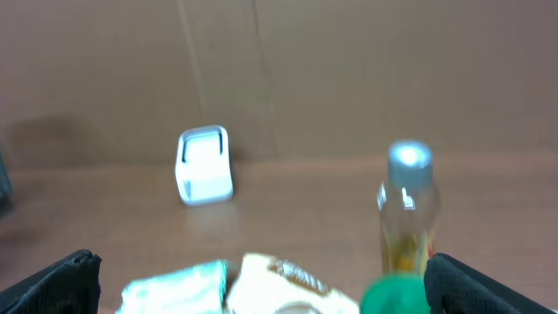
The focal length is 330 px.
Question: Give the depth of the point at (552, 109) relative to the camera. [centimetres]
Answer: 51.0cm

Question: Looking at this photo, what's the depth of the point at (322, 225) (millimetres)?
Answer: 437mm

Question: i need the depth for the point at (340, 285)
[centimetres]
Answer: 34.0cm

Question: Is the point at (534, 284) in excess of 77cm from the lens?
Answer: No

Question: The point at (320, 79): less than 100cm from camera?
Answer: Yes

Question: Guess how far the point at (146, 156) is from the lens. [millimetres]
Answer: 741mm

